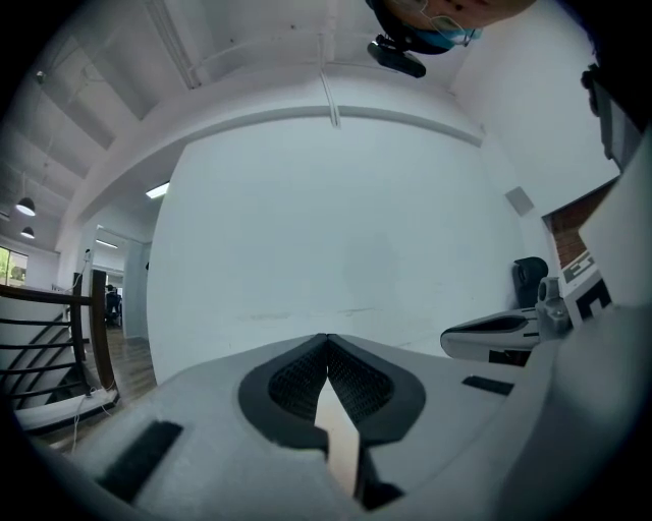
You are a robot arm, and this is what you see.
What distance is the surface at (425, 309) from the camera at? around 526 millimetres
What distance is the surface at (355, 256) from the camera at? around 562 millimetres
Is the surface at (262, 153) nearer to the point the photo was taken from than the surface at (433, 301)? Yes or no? no
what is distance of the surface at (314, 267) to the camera around 550 millimetres
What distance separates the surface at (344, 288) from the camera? around 537 millimetres
